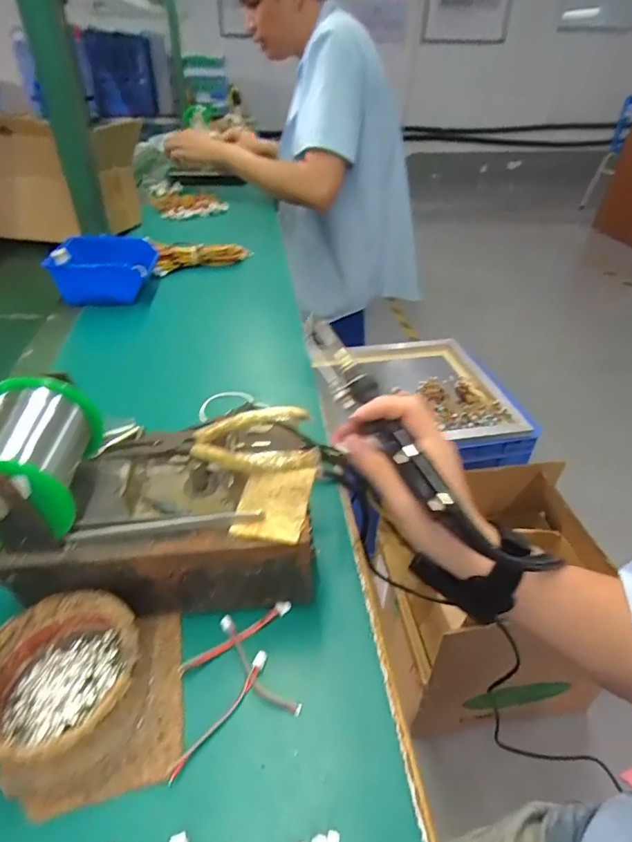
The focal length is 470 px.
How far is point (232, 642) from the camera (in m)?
0.29
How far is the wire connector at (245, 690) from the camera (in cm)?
26.2
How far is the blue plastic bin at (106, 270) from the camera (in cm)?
70.0
